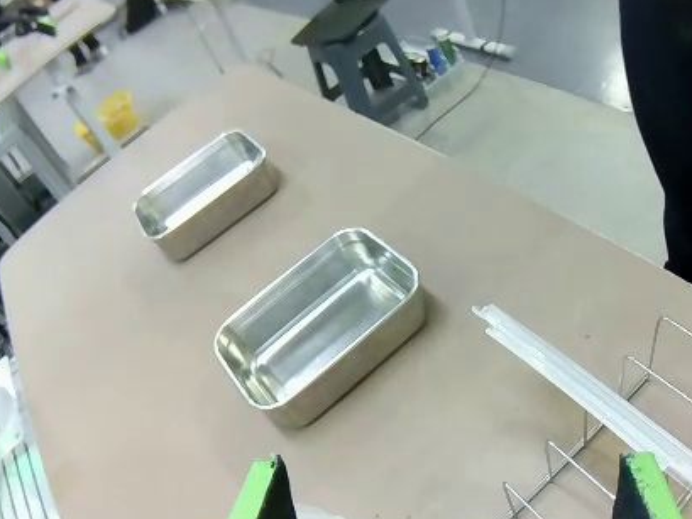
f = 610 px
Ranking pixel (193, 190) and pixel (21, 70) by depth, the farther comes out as pixel (21, 70).
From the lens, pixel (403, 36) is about 115.7 in away.
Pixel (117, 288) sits 31.6 in from the camera.
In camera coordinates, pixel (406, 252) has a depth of 24.9 in.
